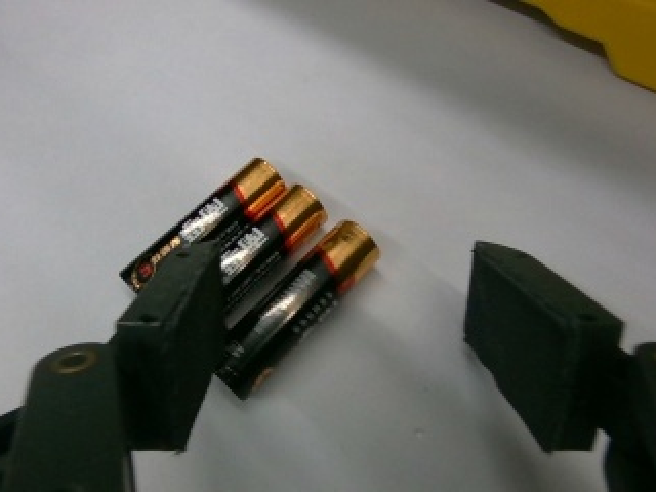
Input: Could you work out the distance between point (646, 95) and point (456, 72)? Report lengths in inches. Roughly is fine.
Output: 2
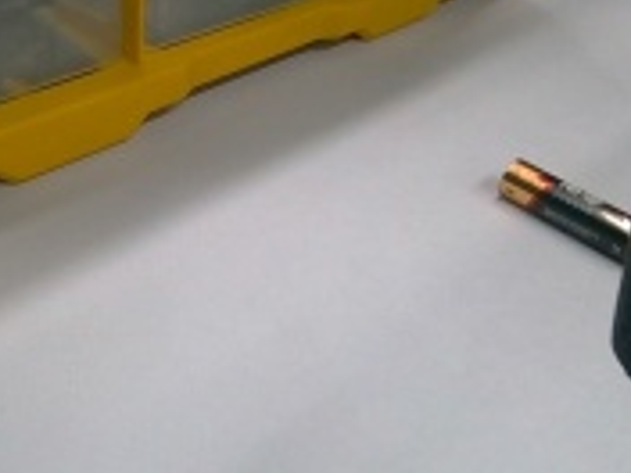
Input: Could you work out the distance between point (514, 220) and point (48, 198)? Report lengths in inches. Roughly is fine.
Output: 6
